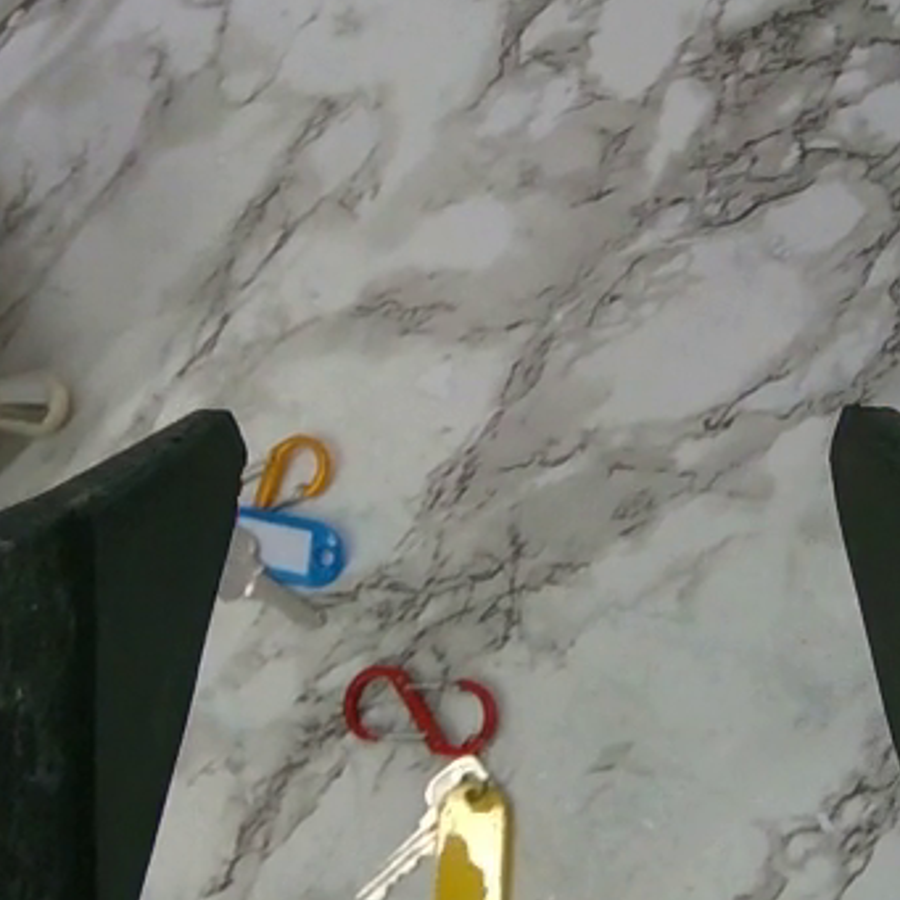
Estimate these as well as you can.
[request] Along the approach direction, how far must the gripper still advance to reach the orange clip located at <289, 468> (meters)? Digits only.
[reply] 0.106
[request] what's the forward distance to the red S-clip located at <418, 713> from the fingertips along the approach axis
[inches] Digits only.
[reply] 0.9
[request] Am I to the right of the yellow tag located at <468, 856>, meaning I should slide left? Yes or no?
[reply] Yes.
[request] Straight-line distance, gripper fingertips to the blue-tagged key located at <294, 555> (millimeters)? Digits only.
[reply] 226
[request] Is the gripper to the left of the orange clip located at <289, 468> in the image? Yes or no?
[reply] No.
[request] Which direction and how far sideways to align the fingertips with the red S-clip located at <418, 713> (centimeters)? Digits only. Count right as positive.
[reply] -4.3
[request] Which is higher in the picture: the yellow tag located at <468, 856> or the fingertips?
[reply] The fingertips.
